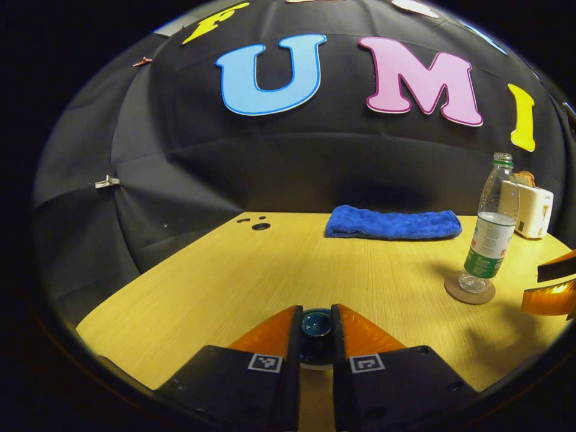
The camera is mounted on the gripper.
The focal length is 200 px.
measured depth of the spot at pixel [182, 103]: 19.1 in
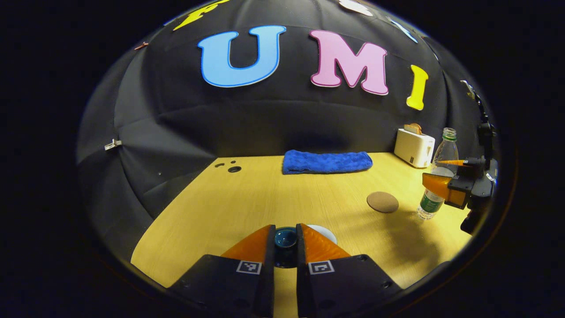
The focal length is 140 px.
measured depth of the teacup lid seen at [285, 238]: 4.6 in
